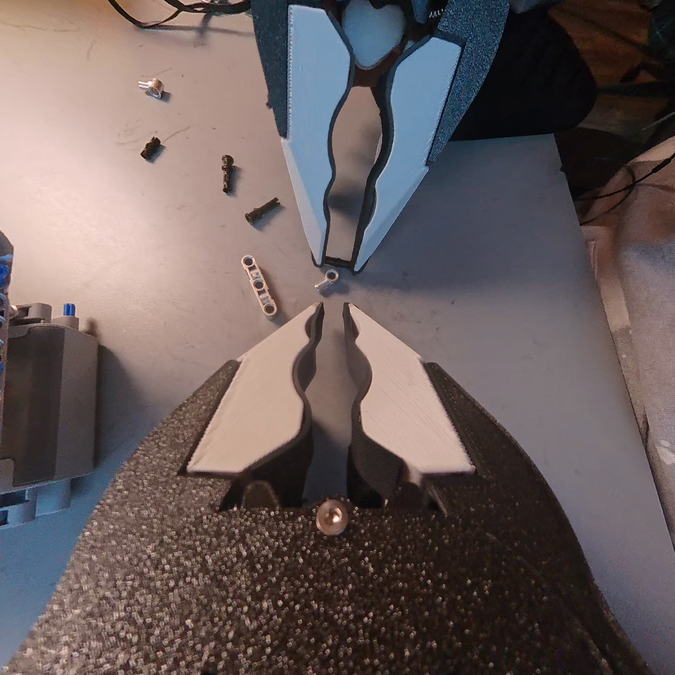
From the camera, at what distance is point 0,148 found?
0.17 metres

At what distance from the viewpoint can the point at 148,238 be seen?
0.553ft

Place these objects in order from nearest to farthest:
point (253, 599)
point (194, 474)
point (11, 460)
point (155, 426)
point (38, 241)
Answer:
point (253, 599), point (194, 474), point (11, 460), point (155, 426), point (38, 241)

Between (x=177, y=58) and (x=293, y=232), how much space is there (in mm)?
173

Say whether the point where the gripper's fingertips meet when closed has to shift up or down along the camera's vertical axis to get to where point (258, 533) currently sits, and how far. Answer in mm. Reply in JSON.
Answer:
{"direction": "down", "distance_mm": 49}

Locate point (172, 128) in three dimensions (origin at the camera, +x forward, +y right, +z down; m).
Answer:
(0.194, -0.113, -0.143)

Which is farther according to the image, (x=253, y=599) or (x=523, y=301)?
(x=523, y=301)

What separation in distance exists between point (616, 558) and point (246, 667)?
20.0cm

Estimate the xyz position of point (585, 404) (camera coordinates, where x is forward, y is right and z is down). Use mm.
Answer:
(167, 146, 40)

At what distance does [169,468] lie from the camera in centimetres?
6.4

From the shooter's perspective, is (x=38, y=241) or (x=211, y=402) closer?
(x=211, y=402)

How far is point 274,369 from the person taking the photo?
93 mm

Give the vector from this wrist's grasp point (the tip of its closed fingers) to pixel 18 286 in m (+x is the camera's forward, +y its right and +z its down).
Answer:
(0.000, -0.172, -0.013)

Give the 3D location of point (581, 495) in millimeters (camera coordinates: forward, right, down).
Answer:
(152, 131, 85)

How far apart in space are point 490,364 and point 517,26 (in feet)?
0.92

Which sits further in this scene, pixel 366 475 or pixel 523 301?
pixel 523 301

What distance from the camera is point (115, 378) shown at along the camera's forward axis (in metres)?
0.14

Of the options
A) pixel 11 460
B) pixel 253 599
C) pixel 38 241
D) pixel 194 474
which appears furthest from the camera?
pixel 38 241

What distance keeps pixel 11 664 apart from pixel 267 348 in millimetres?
79

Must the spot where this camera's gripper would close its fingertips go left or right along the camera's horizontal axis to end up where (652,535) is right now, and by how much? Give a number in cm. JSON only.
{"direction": "right", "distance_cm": 16.6}

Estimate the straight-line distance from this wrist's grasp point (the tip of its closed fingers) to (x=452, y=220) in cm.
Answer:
11.3

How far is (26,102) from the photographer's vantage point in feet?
0.61

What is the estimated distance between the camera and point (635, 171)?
0.21m

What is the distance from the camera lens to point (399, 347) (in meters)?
0.10

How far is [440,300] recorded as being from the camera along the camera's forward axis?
6.99 inches

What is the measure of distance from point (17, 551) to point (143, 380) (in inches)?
3.22

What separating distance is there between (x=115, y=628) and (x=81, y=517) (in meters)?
0.13
